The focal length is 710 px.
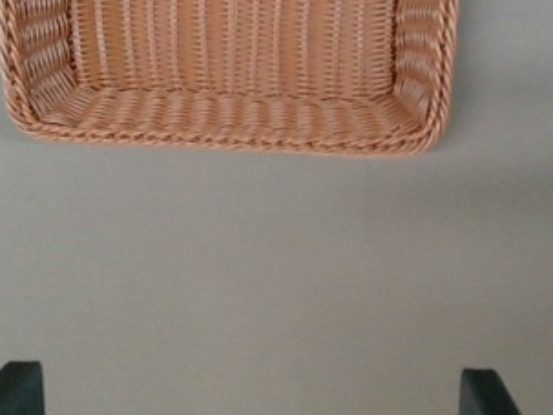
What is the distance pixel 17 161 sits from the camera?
628 millimetres

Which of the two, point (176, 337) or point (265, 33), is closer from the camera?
point (265, 33)

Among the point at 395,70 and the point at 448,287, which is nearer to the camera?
the point at 395,70

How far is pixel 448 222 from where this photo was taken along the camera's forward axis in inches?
24.79

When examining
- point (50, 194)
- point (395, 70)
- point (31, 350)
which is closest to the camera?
point (395, 70)

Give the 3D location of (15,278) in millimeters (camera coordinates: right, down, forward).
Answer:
(-238, 64, 660)

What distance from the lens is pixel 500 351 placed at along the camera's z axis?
66.4cm

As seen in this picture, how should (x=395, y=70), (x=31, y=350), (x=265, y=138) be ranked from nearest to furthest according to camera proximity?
(x=265, y=138), (x=395, y=70), (x=31, y=350)

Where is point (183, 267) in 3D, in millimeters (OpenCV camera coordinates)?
(-84, 53, 651)

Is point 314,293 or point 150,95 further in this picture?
point 314,293

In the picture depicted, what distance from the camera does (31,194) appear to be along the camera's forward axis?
63.6 centimetres

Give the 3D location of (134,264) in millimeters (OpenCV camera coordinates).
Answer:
(-128, 50, 652)

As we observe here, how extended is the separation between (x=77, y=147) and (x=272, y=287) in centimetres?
21.4

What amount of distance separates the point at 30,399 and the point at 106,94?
477mm

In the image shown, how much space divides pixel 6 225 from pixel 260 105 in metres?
0.26

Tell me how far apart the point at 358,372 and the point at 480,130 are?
25.0 centimetres

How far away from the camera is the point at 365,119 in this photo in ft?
1.89

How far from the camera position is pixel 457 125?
605mm

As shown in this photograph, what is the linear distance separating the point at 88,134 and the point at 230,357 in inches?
9.89

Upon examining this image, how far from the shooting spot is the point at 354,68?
1.930 ft

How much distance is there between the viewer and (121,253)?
0.65 metres

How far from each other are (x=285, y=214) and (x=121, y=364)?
0.21 metres

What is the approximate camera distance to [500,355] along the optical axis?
664mm
